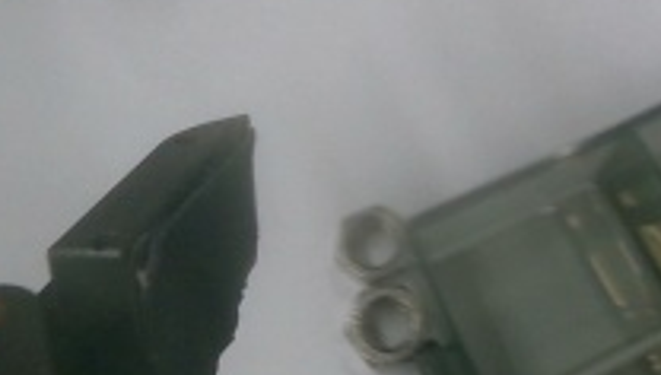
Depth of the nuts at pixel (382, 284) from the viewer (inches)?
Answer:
7.6 in
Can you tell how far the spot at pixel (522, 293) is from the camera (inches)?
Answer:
7.7 in
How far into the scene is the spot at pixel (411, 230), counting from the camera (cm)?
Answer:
20.3 cm
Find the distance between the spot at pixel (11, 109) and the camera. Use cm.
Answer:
24.0 cm
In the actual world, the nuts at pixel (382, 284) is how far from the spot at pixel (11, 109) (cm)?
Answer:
13.7 cm
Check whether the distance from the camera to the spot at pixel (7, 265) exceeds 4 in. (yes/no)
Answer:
Yes
